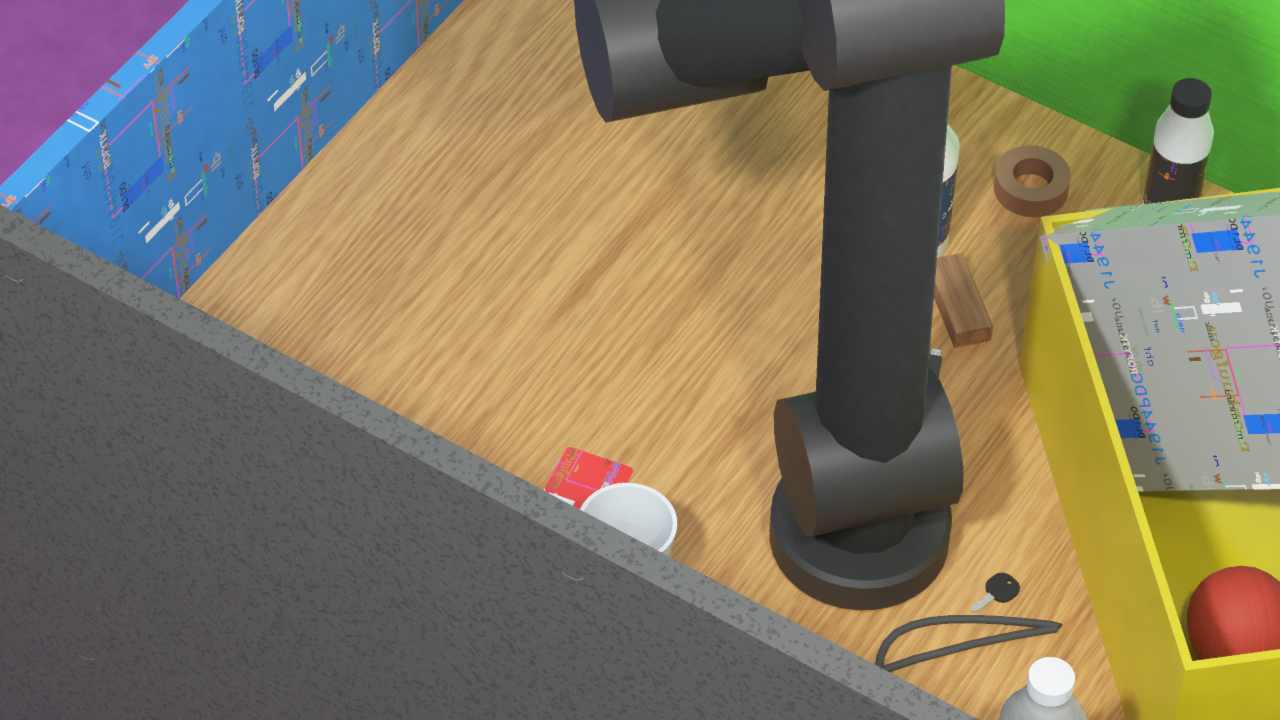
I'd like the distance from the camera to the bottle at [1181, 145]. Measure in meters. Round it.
~2.8 m
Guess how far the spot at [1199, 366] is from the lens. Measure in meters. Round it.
~2.5 m
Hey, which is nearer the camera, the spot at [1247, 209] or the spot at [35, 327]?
the spot at [35, 327]
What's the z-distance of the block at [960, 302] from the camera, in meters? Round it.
~2.8 m
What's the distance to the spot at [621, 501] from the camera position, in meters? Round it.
~2.6 m
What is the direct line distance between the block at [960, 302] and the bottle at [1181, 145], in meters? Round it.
~0.2 m
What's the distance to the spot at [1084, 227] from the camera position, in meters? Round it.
~2.6 m
